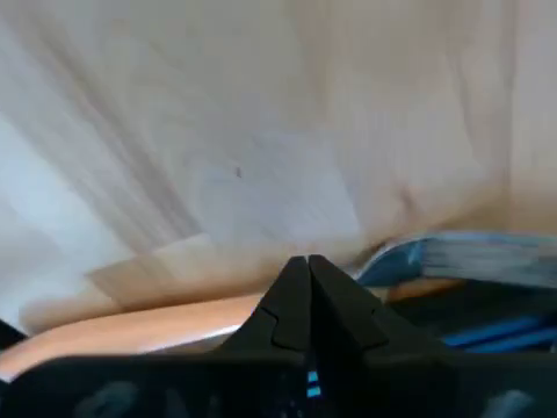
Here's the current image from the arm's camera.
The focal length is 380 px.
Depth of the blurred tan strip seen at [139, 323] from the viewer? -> Maybe 14.3 centimeters.
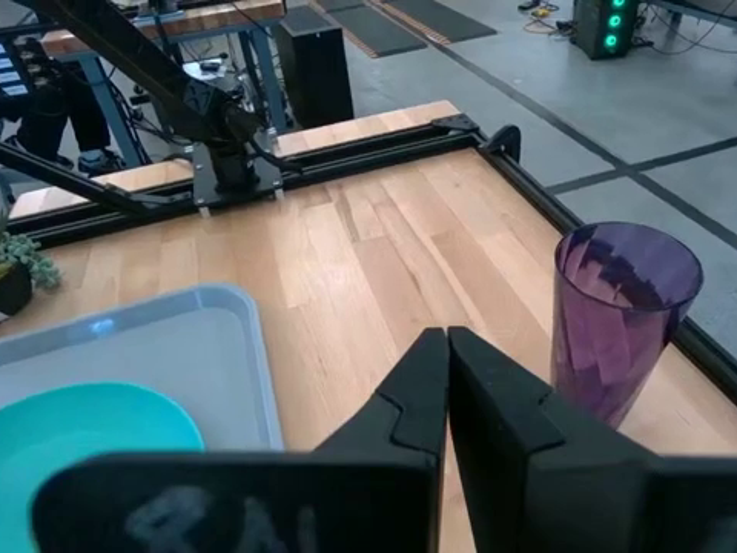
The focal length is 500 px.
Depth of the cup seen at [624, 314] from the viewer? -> Maybe 29.3 centimeters.
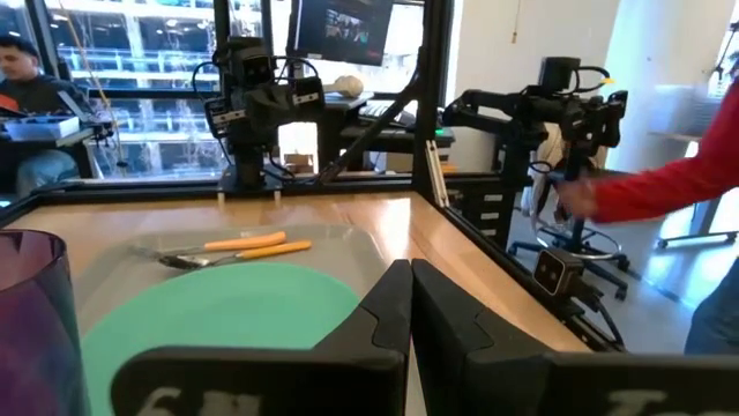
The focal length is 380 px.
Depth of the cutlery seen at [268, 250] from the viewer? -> Maybe 53.3 centimeters.
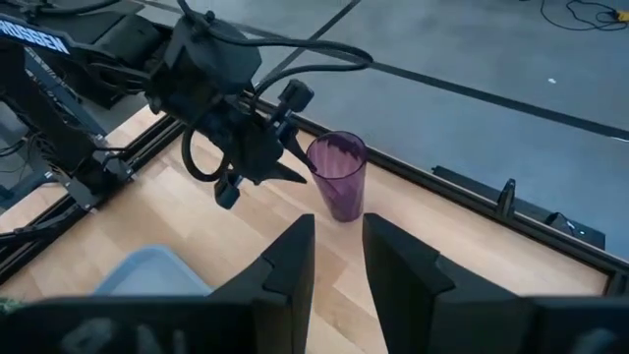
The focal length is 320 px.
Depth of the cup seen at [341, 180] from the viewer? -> Maybe 45.1 centimeters.
